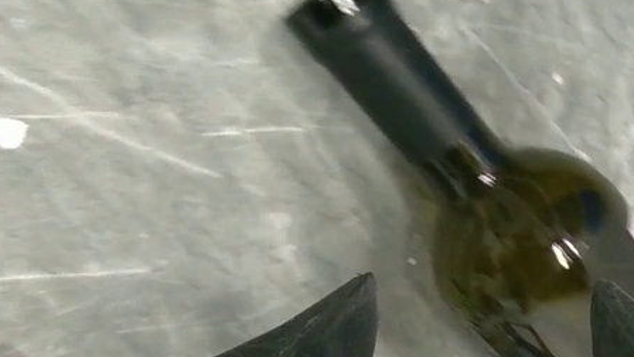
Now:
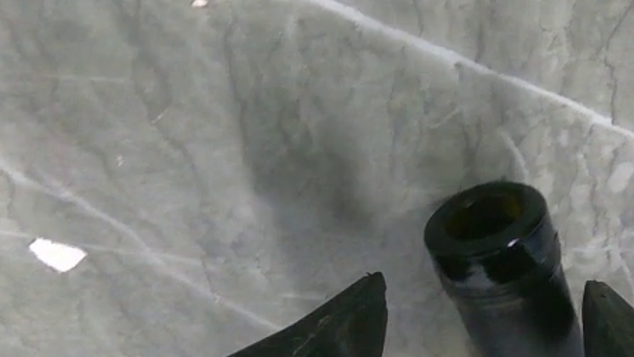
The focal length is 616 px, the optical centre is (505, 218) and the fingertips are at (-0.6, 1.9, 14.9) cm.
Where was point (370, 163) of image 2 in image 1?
out of view
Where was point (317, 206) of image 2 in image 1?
[193, 34]
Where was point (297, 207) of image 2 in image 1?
[178, 39]
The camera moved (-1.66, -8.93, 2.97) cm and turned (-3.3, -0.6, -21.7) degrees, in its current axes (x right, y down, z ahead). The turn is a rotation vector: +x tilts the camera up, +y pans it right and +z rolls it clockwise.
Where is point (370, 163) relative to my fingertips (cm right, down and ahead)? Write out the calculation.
Same point in image 1: out of view, so can't triangulate
Estimated depth ≈ 14.0 cm
Right of the camera = (x - centre x) · depth / focal length = (370 - 505) · 14.0 / 616 = -3.1 cm
Down from the camera = (y - centre y) · depth / focal length = (163 - 218) · 14.0 / 616 = -1.2 cm
Offset = (right, down, depth) - fingertips = (-3.1, -1.2, 14.0) - (-0.6, 1.9, 14.9) = (-2.5, -3.1, -0.9) cm
Between the fingers? no
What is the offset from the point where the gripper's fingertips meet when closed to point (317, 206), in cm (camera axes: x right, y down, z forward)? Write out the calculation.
Same point in image 1: (193, 34)
Lens distortion: small
Without the rotation = (193, 34) rotated by (3.3, 0.6, 21.7) degrees = (292, -108)
Disparity in y = -108 - 206 = -314 px
Pixels from centre = -108 - 218 = -326 px
Depth = (focal length · move down - pixels from centre · move ahead) / disparity = (616 · (-8.93) - (-326) · 2.97) / (-314) = (-5500.88 - (-968.22)) / (-314) = -4532.66 / (-314) = 14.4 cm
Right of the camera = (x - centre x) · depth / focal length = (317 - 505) · 14.4 / 616 = -4.4 cm
Down from the camera = (y - centre y) · depth / focal length = (206 - 218) · 14.4 / 616 = -0.3 cm
Offset = (right, down, depth) - fingertips = (-4.4, -0.3, 14.4) - (-0.6, 1.9, 14.9) = (-3.8, -2.2, -0.5) cm
Between the fingers? no
